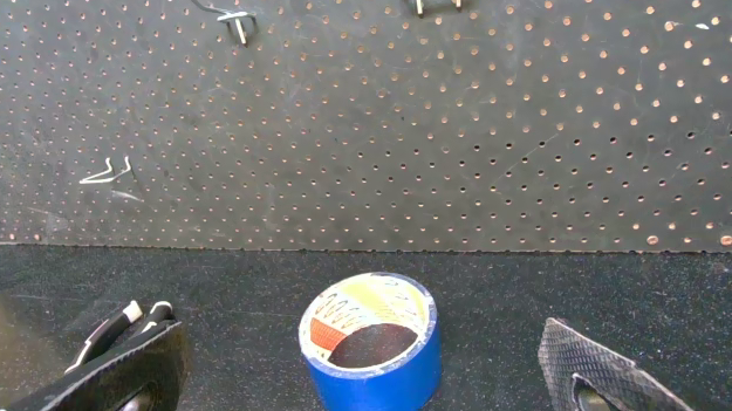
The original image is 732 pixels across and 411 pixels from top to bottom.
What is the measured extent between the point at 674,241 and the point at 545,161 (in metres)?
0.129

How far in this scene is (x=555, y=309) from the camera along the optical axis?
0.294 m

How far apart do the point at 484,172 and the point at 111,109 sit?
0.386 m

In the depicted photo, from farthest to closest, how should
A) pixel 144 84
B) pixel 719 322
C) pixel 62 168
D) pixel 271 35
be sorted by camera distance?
pixel 62 168
pixel 144 84
pixel 271 35
pixel 719 322

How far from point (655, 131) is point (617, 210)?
0.068 meters

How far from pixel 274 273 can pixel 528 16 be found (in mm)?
318

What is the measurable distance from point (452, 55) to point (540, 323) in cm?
21.6

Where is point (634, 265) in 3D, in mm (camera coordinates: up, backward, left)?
(-50, -321, -226)

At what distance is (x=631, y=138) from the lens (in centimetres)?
29.5

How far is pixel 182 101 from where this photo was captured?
1.245 feet

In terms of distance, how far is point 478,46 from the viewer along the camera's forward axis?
0.294m

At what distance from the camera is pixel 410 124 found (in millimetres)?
333

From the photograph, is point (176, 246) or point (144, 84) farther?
point (176, 246)

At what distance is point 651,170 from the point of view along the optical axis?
0.301m

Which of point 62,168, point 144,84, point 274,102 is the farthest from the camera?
point 62,168

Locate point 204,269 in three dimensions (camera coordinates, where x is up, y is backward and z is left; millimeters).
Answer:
(-71, -418, 177)

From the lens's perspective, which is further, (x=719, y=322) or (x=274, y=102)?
(x=274, y=102)

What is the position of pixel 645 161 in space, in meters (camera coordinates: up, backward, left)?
(0.035, -0.299, -0.219)

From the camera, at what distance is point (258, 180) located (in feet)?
1.301

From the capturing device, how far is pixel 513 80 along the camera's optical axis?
0.976 ft

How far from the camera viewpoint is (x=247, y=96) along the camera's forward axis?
360mm

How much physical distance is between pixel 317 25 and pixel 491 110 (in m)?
0.159

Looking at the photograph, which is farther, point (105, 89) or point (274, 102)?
point (105, 89)
